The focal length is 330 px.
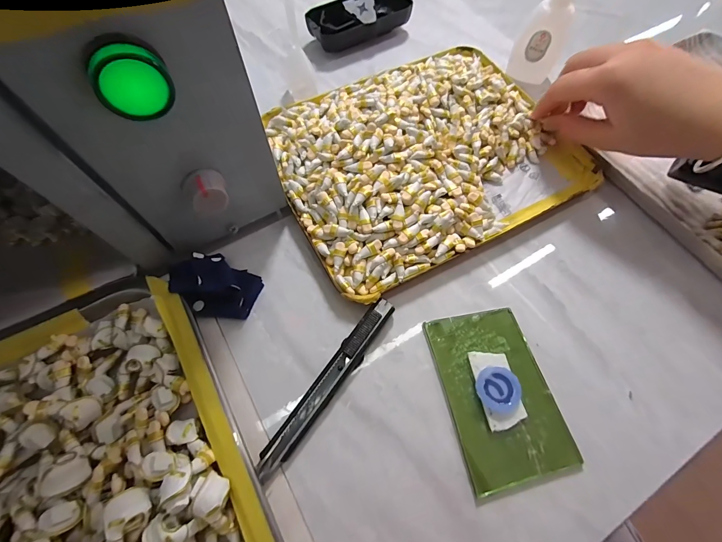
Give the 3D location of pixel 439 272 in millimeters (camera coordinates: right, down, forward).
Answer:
(60, 1, 252)

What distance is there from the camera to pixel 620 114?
226 millimetres

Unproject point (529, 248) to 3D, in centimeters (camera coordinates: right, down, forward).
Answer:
(13.3, -1.8, 26.1)

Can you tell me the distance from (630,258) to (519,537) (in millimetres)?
213

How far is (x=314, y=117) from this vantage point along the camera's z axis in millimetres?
290

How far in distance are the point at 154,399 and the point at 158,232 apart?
0.10 meters

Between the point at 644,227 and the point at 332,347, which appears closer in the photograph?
the point at 332,347

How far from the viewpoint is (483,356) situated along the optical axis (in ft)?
0.72

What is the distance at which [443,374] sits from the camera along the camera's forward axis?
218 millimetres

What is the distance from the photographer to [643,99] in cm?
21.2

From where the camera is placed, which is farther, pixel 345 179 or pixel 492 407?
pixel 345 179

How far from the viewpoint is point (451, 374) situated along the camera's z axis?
218mm

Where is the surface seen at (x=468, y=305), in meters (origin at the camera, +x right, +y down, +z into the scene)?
(0.078, 0.025, 0.240)

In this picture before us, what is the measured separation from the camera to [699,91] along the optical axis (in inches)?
7.94

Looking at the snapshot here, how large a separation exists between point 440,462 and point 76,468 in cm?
19.7

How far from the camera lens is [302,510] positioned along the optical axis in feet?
0.63

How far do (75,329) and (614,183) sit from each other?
1.384ft

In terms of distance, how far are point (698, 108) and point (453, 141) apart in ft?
0.49

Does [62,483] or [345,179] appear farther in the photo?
[345,179]

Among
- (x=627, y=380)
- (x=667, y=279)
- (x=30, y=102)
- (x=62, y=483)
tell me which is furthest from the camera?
(x=667, y=279)

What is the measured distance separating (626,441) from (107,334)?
0.34m

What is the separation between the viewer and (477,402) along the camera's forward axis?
209mm

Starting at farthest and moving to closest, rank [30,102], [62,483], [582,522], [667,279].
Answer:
[667,279]
[582,522]
[62,483]
[30,102]
